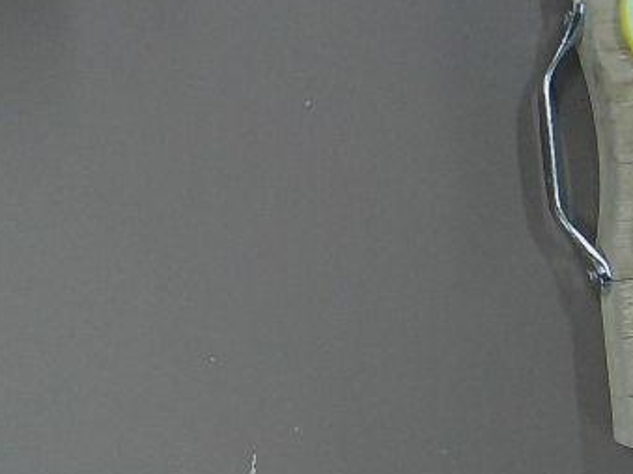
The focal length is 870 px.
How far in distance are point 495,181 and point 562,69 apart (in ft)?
0.174

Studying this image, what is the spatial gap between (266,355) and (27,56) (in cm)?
15.3

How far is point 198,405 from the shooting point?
33.5cm

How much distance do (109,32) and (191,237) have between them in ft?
0.292

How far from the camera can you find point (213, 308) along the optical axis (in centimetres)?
34.0

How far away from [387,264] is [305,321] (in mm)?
40

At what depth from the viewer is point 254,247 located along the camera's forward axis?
1.130ft

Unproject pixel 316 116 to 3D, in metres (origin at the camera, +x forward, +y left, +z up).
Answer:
(0.352, 0.000, 0.048)

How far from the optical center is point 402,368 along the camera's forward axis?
346 mm

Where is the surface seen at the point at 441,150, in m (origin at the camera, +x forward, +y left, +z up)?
(0.357, -0.049, 0.034)

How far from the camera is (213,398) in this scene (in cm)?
33.6

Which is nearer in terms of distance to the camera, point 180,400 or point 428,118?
point 180,400

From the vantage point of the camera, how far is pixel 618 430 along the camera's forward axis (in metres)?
0.344

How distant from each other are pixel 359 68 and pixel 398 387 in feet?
0.421

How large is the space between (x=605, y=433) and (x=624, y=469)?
0.051 ft

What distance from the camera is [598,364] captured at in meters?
0.355

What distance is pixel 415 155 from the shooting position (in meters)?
0.355

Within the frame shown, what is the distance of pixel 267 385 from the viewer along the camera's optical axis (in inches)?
13.36

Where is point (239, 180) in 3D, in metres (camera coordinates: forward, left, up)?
(0.346, 0.031, 0.023)
